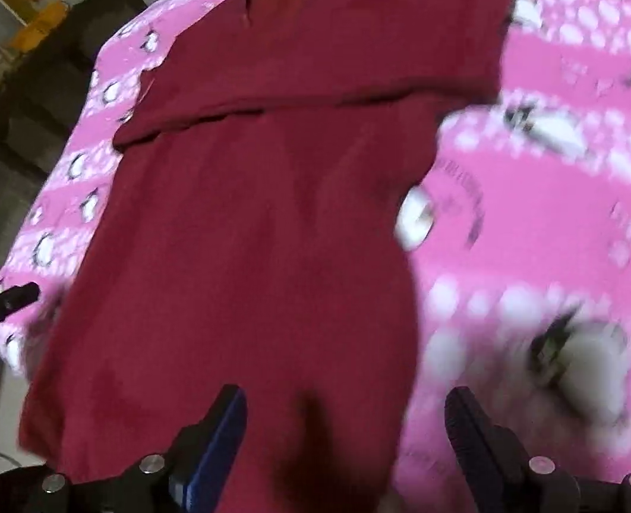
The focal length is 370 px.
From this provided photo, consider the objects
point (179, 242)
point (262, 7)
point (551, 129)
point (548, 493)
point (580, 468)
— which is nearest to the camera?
point (548, 493)

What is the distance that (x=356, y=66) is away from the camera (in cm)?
24.0

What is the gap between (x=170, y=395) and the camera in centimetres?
18.8

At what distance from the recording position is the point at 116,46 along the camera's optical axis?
491mm

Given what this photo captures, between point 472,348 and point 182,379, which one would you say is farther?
point 182,379

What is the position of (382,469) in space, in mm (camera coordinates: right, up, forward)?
(27, -87, 129)

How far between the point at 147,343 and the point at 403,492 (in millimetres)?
183

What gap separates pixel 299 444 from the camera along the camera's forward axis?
0.467ft

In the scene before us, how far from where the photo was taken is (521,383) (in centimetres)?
12.3

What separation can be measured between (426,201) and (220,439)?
14.2 cm

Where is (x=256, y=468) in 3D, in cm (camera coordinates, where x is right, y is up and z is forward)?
(-2.8, -9.4, 14.2)

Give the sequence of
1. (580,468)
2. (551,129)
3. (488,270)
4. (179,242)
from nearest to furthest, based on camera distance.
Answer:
(580,468) < (488,270) < (551,129) < (179,242)

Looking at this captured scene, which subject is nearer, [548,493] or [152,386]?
[548,493]

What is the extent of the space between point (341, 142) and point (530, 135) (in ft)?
0.37

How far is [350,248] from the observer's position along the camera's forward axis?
176mm

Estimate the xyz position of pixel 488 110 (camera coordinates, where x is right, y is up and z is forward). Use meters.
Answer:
(0.102, 0.091, 0.191)

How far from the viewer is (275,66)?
0.945 feet

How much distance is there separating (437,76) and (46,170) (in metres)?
2.43

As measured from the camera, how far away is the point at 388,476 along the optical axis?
0.419ft

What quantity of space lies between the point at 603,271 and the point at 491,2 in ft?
0.70

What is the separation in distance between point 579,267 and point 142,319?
26.7 centimetres

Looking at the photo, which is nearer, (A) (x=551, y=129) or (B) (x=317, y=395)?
(B) (x=317, y=395)

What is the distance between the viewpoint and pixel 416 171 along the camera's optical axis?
18.6 centimetres
